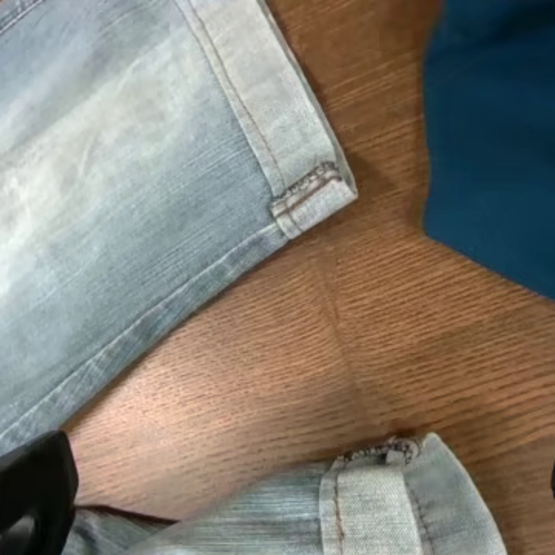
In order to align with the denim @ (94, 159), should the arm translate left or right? left
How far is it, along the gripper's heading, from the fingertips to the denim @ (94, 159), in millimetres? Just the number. 186
